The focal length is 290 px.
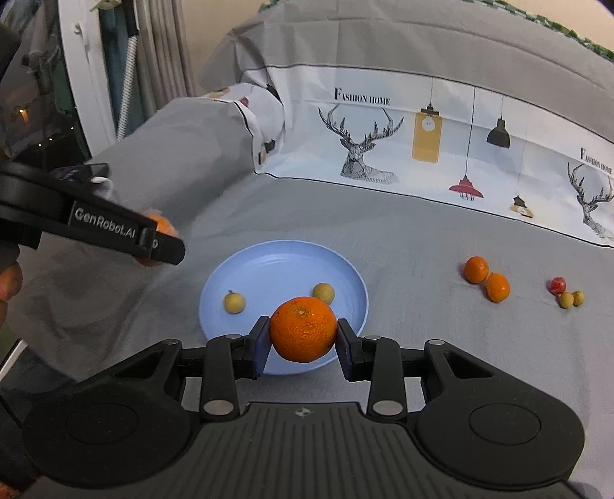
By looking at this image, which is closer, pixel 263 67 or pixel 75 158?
pixel 263 67

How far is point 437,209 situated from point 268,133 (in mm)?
388

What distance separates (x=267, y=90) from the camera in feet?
1.935

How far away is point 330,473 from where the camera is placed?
3.9 centimetres

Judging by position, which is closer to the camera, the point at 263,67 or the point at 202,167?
the point at 202,167

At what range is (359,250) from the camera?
0.419 metres

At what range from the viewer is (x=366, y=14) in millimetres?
457

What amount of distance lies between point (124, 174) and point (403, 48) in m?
0.588

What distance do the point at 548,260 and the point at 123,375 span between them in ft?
1.913

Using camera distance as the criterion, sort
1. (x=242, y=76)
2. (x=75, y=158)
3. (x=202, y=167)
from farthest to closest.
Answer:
(x=75, y=158) > (x=242, y=76) > (x=202, y=167)

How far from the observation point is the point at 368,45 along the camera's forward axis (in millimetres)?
494

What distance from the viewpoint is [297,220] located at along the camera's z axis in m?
0.476

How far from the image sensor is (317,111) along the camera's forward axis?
1.971 feet

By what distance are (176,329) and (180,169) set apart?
22.7cm

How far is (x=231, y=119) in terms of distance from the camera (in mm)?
481

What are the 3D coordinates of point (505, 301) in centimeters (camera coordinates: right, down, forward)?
(28.5, 6.2, 33.1)

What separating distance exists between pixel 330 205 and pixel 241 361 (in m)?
0.442

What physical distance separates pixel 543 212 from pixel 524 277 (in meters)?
0.249

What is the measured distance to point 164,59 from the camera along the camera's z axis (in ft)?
2.334

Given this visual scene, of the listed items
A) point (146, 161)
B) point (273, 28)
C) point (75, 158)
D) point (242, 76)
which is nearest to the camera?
point (146, 161)

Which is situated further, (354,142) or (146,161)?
(354,142)

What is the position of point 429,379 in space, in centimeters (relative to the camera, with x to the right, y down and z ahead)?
(3.9, 3.8, 7.8)

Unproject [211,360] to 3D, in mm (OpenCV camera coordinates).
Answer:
(-28, 31, 79)
